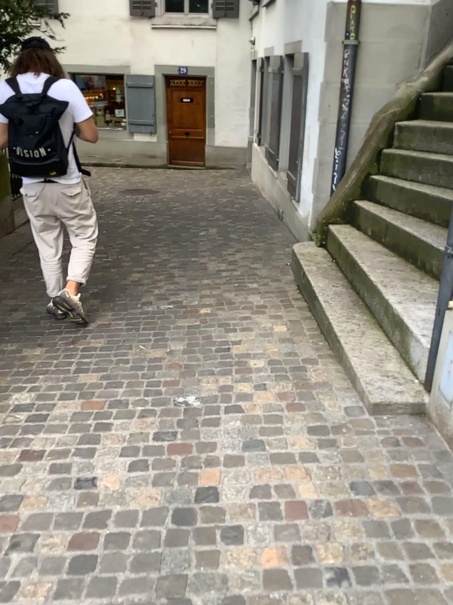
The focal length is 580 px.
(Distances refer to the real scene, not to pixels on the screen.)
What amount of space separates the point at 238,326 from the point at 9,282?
2.22 meters

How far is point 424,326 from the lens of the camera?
290 cm

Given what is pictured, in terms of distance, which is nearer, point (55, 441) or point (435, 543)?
point (435, 543)

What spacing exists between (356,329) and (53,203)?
203 centimetres

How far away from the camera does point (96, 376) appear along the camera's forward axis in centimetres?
315

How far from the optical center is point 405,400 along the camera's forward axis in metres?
2.66

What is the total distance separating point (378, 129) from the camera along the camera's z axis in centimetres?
472

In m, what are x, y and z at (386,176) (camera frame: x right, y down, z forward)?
(1.29, -1.02, 4.66)

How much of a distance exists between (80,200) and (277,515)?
248cm

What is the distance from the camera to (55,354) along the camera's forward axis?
3.43 meters

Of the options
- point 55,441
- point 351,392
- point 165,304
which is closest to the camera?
point 55,441

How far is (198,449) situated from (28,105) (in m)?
2.21

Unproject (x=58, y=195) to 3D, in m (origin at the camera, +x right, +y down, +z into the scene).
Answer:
(-1.05, -0.67, 3.65)

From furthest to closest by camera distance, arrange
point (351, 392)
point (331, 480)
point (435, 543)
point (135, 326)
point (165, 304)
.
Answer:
1. point (165, 304)
2. point (135, 326)
3. point (351, 392)
4. point (331, 480)
5. point (435, 543)

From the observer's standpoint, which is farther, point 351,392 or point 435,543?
point 351,392

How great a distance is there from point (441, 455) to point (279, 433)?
67 cm

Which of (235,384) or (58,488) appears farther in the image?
(235,384)

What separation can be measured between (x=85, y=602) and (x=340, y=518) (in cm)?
87

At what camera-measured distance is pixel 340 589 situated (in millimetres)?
1705

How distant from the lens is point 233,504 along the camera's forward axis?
2.10 meters

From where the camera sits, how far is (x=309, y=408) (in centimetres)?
273

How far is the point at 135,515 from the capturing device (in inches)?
81.4

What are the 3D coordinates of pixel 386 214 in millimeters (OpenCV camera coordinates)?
(1217, -667, 4379)
